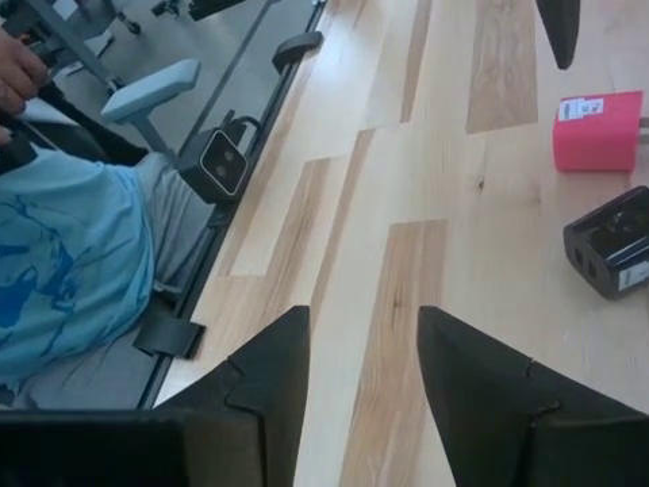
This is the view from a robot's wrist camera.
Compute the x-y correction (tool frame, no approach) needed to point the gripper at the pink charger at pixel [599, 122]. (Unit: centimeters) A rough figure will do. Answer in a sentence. The move is 13 cm to the right and 4 cm up.
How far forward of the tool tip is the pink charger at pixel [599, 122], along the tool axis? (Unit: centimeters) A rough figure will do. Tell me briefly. 14 cm from the fingertips.
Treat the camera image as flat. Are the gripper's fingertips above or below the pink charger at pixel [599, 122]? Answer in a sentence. In the camera image, the gripper's fingertips are below the pink charger at pixel [599, 122].
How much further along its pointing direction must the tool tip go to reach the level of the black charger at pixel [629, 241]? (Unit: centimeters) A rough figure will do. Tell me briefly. Around 8 cm forward.
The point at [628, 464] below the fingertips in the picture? Yes.
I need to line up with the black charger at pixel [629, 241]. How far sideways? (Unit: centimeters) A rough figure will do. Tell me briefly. Roughly 12 cm to the right.
